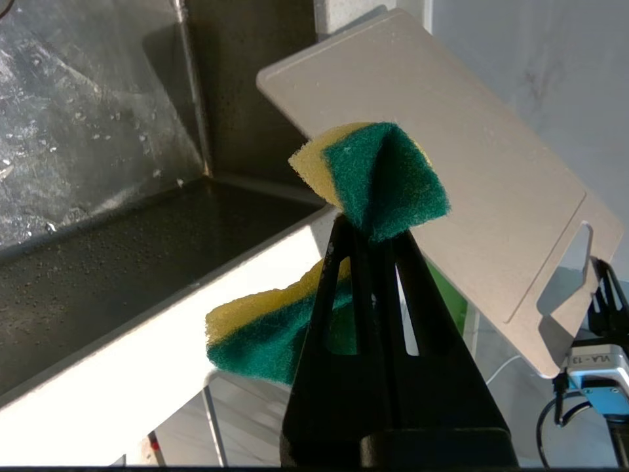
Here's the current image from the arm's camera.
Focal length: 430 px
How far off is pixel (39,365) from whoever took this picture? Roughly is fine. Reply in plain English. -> Its depth is about 0.30 m.
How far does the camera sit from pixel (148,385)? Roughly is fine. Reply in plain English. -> Around 0.35 m.
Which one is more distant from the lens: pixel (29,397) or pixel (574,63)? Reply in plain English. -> Pixel (574,63), I'd say.
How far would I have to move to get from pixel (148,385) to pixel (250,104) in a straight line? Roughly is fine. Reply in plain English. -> The distance is about 0.35 m.
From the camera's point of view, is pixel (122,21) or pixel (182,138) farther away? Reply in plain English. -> Pixel (182,138) is deeper.
